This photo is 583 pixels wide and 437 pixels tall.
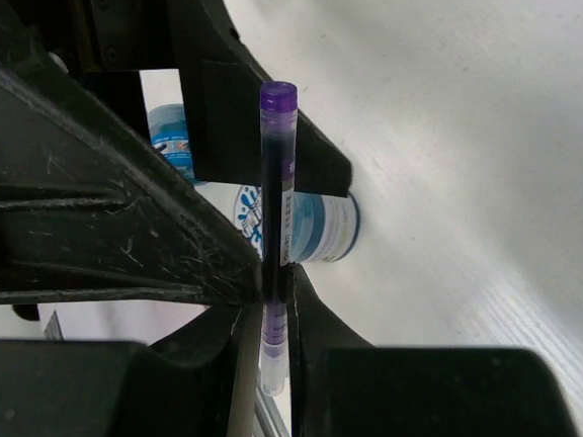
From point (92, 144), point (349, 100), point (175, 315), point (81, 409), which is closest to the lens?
point (81, 409)

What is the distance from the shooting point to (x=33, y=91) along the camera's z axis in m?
0.081

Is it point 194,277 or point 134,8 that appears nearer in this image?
point 194,277

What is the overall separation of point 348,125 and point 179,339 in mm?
259

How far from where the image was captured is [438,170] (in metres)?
0.254

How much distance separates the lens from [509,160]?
22.5cm

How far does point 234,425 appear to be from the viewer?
0.076 m

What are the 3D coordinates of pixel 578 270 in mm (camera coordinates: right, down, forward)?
(146, 27, 198)

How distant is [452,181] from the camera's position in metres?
0.247

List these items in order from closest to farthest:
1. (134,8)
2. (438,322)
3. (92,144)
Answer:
(92,144) < (134,8) < (438,322)

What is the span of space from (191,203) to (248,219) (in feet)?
0.631

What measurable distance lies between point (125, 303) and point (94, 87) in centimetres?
50.4

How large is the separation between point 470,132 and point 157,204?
213 mm

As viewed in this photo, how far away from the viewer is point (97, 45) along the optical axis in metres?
0.144

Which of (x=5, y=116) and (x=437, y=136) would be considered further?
(x=437, y=136)

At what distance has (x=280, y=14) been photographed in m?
0.373

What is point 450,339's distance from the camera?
242mm

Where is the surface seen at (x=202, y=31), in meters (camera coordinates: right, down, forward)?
(-0.036, -0.076, 0.163)

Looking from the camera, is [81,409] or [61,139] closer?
[81,409]

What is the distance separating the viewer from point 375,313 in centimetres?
28.2

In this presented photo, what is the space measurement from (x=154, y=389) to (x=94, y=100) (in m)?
0.070

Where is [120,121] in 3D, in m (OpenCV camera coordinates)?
(-0.038, -0.022, 0.089)

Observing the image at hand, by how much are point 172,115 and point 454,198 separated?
0.937 feet
